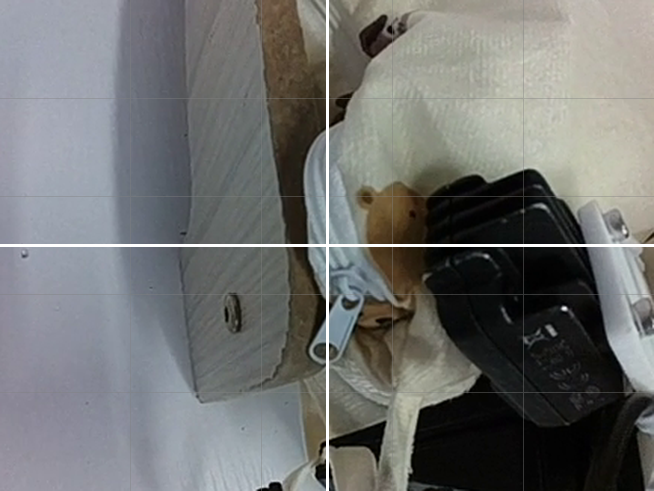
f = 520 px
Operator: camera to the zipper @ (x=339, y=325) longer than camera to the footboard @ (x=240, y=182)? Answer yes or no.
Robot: No
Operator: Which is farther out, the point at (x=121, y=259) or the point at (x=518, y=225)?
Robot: The point at (x=121, y=259)
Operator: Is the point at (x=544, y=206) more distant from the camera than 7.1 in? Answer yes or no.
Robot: No
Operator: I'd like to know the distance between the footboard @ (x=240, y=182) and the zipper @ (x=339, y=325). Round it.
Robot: 2 in
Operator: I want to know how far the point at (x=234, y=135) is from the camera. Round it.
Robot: 6 in
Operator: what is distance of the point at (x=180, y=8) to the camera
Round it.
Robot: 12 in
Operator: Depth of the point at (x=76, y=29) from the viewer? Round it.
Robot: 11 in
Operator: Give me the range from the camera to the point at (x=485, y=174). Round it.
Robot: 4 in
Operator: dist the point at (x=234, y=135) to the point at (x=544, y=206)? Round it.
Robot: 4 in
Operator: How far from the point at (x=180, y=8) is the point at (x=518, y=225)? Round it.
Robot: 12 in
